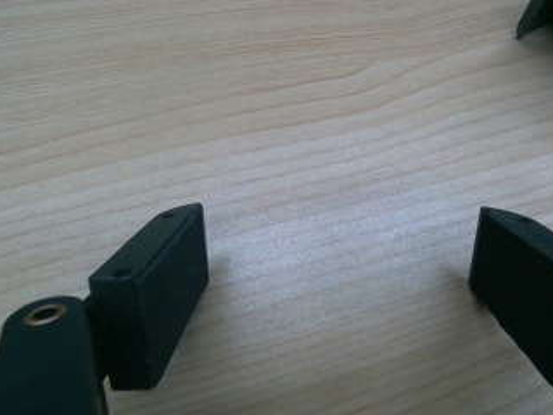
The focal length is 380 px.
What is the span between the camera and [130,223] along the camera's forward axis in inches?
4.66

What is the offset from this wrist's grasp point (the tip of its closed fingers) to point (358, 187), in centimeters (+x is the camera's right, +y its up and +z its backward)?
(0.9, 1.4, -0.9)

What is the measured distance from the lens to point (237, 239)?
115mm

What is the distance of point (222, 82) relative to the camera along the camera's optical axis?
145 mm

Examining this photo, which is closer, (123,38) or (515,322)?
(515,322)

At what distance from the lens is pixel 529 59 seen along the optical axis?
145 millimetres

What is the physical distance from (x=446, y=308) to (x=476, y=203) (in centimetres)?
3.7

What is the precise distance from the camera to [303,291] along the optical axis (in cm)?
10.6

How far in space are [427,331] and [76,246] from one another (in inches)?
4.10

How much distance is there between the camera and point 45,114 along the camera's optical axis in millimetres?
140

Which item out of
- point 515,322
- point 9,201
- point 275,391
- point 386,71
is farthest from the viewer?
point 386,71

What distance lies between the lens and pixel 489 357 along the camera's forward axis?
0.10 m

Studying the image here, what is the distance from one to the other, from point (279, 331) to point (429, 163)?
2.91 inches

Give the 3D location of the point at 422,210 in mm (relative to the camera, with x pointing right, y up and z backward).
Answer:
(47, -1, -116)

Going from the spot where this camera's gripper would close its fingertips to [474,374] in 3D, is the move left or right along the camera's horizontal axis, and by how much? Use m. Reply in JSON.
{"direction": "right", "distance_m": 0.033}

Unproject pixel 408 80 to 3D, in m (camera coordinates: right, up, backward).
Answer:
(0.051, 0.049, -0.142)

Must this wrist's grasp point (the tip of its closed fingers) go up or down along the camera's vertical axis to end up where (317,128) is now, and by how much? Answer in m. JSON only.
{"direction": "up", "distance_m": 0.036}

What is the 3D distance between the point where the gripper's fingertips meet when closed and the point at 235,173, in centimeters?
3.9

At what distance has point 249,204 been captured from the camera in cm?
12.0

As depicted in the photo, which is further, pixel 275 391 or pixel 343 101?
pixel 343 101

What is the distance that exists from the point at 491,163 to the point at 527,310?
6.9 centimetres

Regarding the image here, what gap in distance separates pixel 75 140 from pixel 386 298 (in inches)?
4.54

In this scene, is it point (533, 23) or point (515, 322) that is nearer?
point (515, 322)

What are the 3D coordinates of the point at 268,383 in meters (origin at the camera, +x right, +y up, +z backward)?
(-0.002, -0.045, -0.096)

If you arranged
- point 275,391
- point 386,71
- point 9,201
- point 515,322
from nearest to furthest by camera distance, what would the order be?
point 515,322
point 275,391
point 9,201
point 386,71

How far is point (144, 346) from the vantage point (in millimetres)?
68

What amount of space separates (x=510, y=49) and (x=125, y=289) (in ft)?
0.55
